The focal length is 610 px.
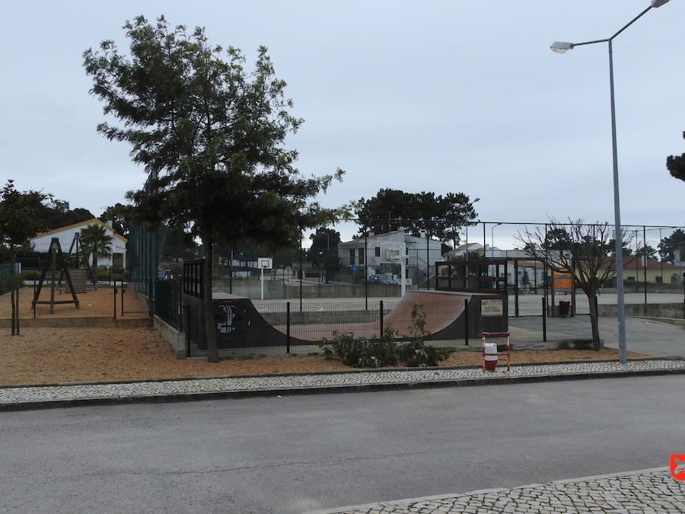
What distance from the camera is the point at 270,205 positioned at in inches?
477

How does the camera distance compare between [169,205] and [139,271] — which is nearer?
[169,205]

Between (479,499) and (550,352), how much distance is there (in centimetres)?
1176

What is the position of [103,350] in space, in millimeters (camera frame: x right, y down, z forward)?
(-5716, 2234, 14496)

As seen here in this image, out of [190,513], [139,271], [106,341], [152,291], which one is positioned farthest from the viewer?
[139,271]

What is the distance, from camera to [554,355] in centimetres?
1547

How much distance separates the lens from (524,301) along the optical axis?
90.9 feet

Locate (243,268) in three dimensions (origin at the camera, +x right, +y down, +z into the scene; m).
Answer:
(-4.51, 0.52, 27.92)

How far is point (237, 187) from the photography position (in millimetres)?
11608

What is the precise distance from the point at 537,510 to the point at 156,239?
2007 centimetres

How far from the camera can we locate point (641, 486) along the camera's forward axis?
5398mm

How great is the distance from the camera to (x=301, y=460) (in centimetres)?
630

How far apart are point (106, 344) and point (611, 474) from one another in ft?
42.4

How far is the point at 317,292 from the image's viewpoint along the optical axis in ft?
93.7

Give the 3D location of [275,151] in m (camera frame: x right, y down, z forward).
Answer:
(-1.41, -2.23, 12.89)

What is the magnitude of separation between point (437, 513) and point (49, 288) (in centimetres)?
3475

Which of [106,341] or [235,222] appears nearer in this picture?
[235,222]

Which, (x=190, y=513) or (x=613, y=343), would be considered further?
(x=613, y=343)

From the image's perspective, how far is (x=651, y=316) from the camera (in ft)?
91.2

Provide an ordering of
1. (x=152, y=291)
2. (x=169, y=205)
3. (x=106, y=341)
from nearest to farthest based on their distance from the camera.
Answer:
(x=169, y=205), (x=106, y=341), (x=152, y=291)

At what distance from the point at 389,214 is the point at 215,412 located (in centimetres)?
6948

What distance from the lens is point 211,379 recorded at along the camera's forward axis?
11074 millimetres

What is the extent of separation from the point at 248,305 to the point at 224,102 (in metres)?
4.61
